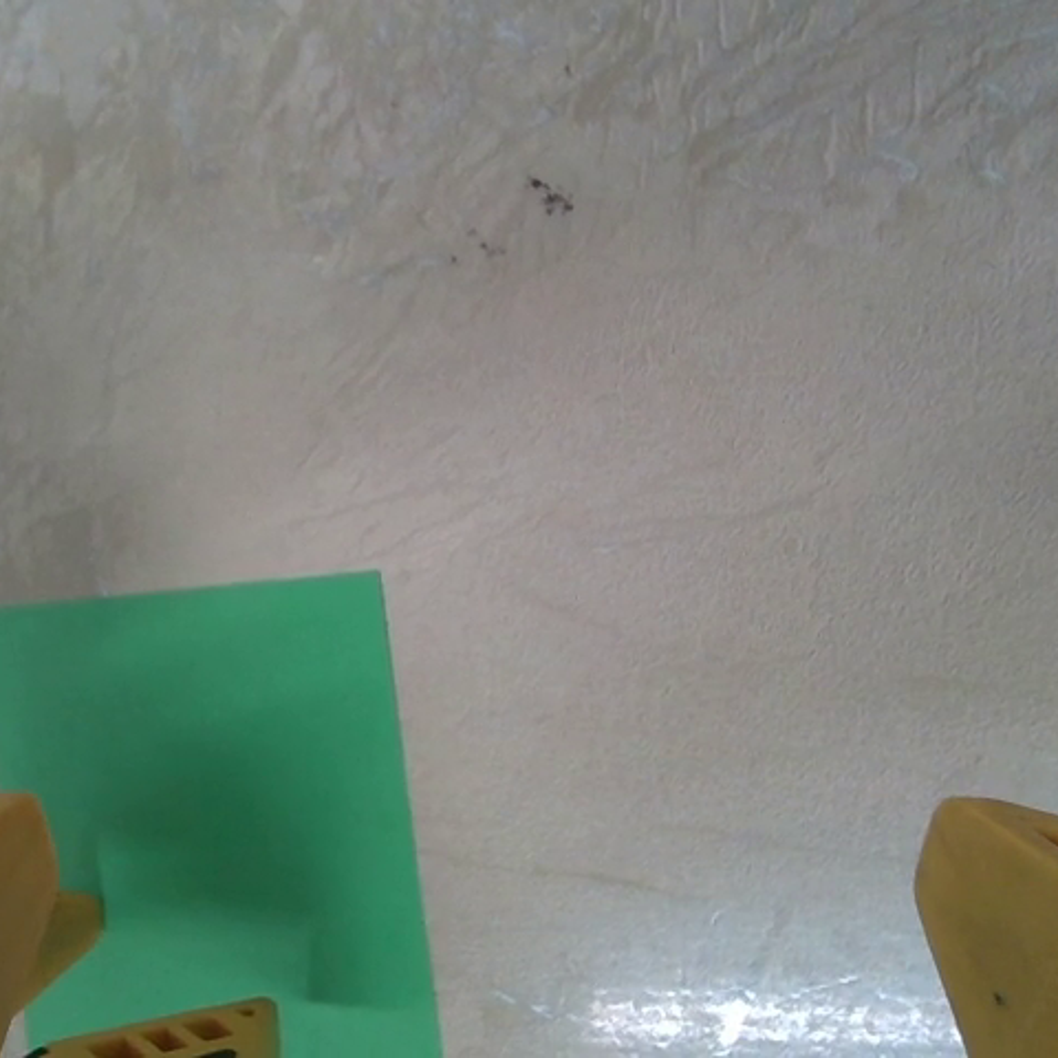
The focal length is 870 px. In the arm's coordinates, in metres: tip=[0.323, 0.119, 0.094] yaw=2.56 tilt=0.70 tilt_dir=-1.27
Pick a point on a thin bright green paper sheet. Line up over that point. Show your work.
Thin bright green paper sheet: pixel (201, 737)
Spot straight below the gripper: (728, 688)
Offset right in the picture ≈ -0.152 m
Offset up in the picture ≈ -0.034 m
Picture right, in the arm's axes = (cos(yaw), sin(yaw)) = (cos(2.56), sin(2.56)) = (-0.836, 0.549)
Picture up, in the arm's axes = (-sin(yaw), cos(yaw)) = (-0.549, -0.836)
Move = offset right × picture right + offset up × picture up = -0.152 × (-0.836, 0.549) + (-0.034) × (-0.549, -0.836) = (0.146, -0.055) m
New position = tip + move = (0.323, 0.119) + (0.146, -0.055) = (0.469, 0.064) m
Distance to move = √(0.146² + (-0.055)²) = 0.156 m
Lined up already (within 0.02 m)? 0.156 ≥ 0.02, so no
